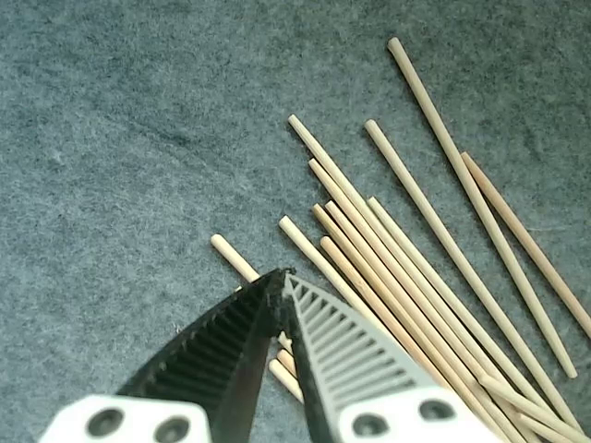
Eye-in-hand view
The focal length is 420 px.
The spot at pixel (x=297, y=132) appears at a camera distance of 20.4 centimeters.
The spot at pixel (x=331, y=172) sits 20.2 centimeters from the camera.
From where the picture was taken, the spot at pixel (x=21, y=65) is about 19.8 centimeters away.
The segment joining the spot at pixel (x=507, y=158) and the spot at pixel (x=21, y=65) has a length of 24.4 centimeters.
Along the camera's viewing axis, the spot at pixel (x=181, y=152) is 20.1 centimeters out.
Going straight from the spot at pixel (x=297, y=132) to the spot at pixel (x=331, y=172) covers 2.5 centimeters.
